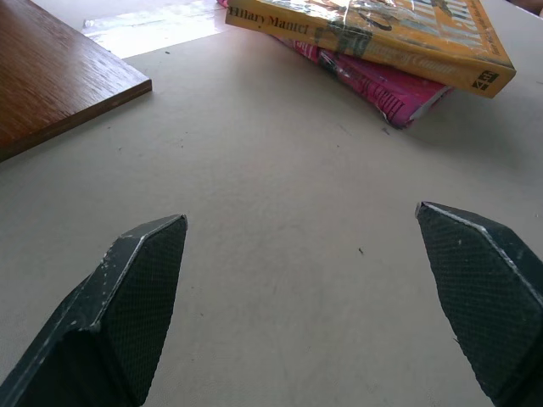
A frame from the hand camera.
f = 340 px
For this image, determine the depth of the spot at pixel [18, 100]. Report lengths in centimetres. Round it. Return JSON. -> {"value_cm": 17}
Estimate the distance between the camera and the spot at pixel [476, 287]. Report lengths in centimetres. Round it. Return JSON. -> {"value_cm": 7}
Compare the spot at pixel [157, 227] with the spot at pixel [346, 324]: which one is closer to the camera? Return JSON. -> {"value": "spot at pixel [157, 227]"}
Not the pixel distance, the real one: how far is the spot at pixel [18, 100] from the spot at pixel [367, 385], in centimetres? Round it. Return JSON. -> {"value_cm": 22}
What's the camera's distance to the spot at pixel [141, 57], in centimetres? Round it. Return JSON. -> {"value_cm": 24}
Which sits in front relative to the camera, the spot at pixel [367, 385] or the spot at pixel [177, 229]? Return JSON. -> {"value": "spot at pixel [177, 229]"}
